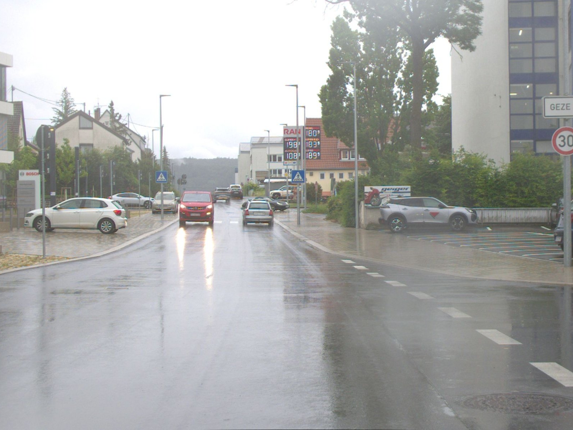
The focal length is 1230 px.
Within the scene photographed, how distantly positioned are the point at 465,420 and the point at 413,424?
0.38 m

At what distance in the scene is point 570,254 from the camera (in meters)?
30.5

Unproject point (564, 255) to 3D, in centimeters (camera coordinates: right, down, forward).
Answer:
(692, 100, 3050)

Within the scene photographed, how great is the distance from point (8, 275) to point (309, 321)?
4662 centimetres

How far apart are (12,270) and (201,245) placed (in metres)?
42.7

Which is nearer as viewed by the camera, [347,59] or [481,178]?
[481,178]

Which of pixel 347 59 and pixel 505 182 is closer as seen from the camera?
pixel 505 182

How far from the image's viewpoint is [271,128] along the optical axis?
69917 millimetres

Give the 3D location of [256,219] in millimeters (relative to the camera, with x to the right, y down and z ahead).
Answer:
(-1628, 231, 67877)

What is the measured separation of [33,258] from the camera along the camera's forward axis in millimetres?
29675

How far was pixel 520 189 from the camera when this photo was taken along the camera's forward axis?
5772 centimetres

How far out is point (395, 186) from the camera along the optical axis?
58014 millimetres

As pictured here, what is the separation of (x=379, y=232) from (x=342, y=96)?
1505 centimetres

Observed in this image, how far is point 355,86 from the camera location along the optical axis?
7137 centimetres

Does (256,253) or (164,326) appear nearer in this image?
(256,253)

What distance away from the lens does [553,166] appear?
189 ft

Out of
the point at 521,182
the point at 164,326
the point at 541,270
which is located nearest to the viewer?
the point at 541,270

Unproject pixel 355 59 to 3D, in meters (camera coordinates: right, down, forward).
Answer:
(4.06, -9.14, 72.46)

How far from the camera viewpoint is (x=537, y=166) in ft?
189

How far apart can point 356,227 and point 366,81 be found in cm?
1363

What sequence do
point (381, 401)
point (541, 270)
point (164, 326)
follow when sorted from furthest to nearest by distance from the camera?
1. point (164, 326)
2. point (541, 270)
3. point (381, 401)

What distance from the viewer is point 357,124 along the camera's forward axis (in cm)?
7142

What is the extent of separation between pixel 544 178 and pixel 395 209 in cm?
889
